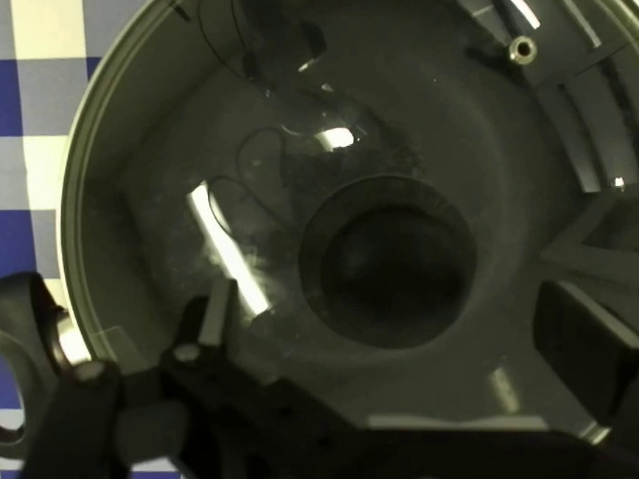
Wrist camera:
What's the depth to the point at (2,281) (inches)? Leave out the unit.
8.9

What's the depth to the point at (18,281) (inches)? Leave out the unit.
8.9

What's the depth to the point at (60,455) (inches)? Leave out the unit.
3.3

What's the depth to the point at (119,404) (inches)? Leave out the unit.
3.9

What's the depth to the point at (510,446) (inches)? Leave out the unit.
3.7

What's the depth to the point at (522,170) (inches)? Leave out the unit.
11.6

